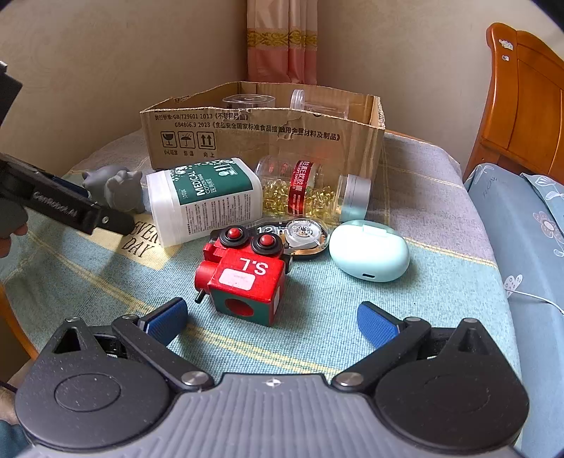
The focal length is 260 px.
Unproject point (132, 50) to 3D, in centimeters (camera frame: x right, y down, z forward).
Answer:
(-28.7, -39.5, 37.5)

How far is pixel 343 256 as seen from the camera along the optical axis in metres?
0.17

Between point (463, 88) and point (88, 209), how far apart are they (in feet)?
4.03

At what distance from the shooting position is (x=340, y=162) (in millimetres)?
213

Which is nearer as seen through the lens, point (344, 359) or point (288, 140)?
point (344, 359)

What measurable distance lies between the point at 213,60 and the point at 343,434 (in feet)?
2.75

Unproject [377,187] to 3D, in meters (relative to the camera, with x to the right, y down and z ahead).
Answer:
(0.116, -0.059, 0.268)

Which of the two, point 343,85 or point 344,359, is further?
point 343,85

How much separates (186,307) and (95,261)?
10.6 cm

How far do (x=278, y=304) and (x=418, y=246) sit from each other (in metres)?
0.13

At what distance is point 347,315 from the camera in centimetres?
15.1

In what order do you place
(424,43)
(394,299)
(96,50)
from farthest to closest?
(424,43), (96,50), (394,299)

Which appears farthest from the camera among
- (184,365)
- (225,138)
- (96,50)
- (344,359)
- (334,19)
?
(334,19)

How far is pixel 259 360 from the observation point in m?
0.13

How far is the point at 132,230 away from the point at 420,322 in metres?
0.22

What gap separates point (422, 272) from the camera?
0.18 m

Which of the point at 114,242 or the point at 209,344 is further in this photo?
the point at 114,242

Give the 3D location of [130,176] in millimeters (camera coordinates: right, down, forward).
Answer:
(-134, -62, 218)

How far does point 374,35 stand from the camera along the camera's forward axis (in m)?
0.74

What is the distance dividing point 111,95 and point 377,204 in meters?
0.51

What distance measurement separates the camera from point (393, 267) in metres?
0.16

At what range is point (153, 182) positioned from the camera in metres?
0.18

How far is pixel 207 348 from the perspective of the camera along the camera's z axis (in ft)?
0.44
